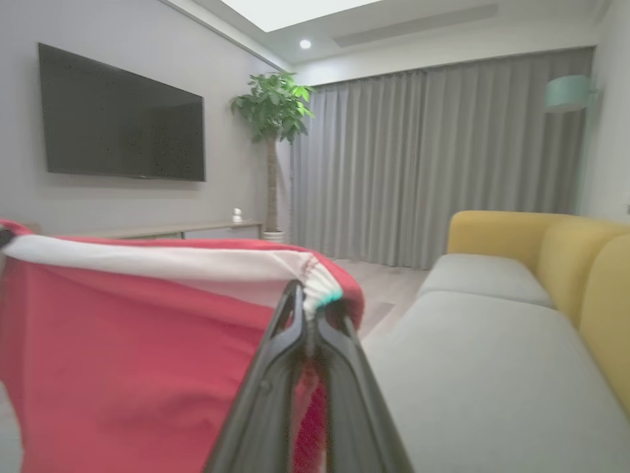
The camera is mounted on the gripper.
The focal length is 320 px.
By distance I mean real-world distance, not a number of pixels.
Between the spot at (367, 227) and the spot at (178, 179), the distance is 2.12 meters.
Of the spot at (367, 227) and the spot at (181, 144), the shallower in depth is the spot at (181, 144).
Measured in 3D, the distance from the spot at (607, 257) to the spot at (46, 96) is 2.76 meters.
From the viewpoint of this photo, the spot at (607, 257) is 1.06 meters away.
As far as I can tell, the spot at (426, 251) is 3.51 meters from the camera.
Of the pair the spot at (351, 52) and the spot at (178, 179), the one farther out is the spot at (351, 52).
Straight-line distance, the spot at (351, 52) to the spot at (426, 251): 2.36 meters.
The spot at (46, 96) lies at roughly 1.82 meters from the camera.
